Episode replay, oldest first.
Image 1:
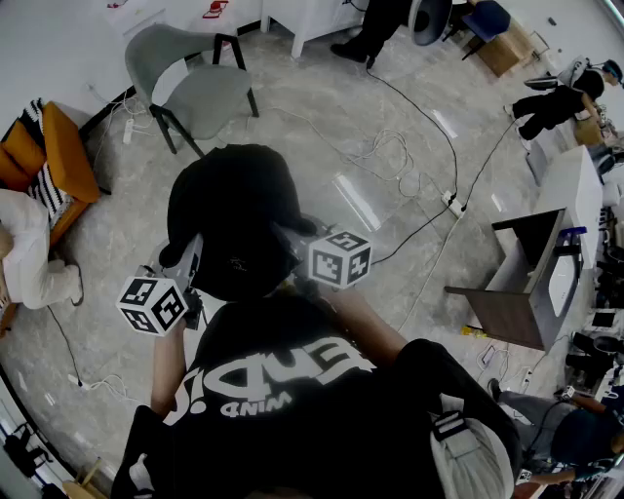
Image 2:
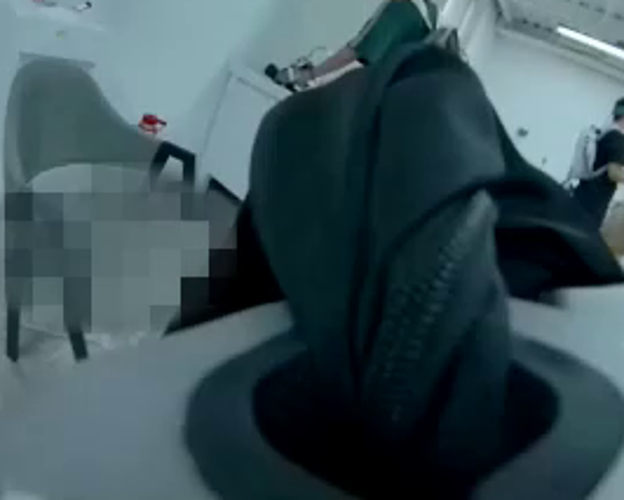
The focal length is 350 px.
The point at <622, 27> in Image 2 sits 3.03 metres from the camera.
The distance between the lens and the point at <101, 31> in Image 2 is 1.22 metres.
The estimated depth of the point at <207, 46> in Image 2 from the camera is 1.70 metres.
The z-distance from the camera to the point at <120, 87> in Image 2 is 1.49 metres.
